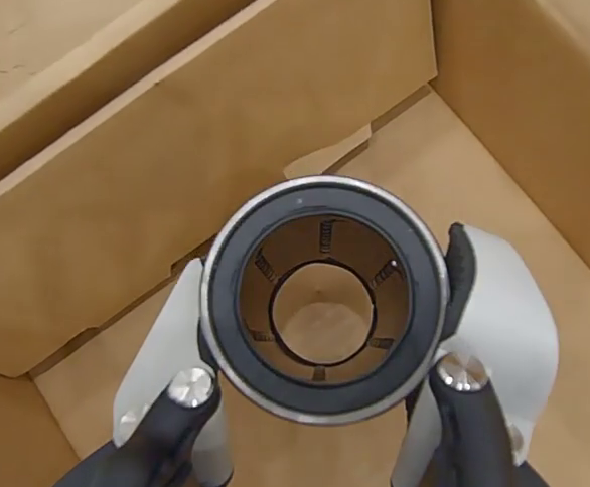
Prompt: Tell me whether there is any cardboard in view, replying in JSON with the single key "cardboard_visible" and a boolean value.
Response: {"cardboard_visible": true}

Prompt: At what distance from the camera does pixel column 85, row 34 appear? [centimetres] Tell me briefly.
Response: 21.7 cm, roughly.

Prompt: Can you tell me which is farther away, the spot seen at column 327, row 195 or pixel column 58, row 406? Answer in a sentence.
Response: The more distant is pixel column 58, row 406.

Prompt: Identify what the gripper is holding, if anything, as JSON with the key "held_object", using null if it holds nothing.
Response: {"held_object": "hollow cylindrical part with a metal outer rim and a black inner ring"}

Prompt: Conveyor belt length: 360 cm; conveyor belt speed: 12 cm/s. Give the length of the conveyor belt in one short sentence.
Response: The conveyor belt is 360 cm long.

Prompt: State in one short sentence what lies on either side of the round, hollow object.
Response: A gripper finger is next to the round, hollow object on each side.

